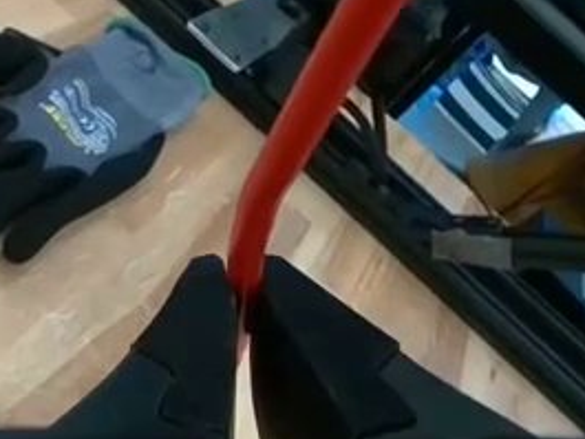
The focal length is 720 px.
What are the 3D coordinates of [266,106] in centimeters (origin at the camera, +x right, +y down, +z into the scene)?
(-2.0, -7.9, 50.0)

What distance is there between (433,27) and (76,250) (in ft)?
0.840

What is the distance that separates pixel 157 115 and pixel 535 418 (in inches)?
12.33

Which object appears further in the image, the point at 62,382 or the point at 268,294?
the point at 62,382

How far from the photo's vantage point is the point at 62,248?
329mm

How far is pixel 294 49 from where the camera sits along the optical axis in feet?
1.714

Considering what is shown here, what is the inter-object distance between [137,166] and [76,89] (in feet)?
0.181

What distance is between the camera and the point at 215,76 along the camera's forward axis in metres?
0.496

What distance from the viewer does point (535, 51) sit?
81.3cm

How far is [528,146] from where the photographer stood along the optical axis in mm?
1346

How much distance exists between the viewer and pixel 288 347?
7.9 cm

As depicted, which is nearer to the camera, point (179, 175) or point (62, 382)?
point (62, 382)

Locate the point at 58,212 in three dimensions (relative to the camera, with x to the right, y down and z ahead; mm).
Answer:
(-107, -3, 317)

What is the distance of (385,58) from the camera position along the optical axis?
0.465 meters

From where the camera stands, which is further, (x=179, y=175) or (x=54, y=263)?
(x=179, y=175)

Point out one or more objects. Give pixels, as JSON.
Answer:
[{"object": "thin red wire", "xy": [374, 5]}]

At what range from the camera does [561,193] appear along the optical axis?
1237mm

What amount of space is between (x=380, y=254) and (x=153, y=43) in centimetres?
21.0
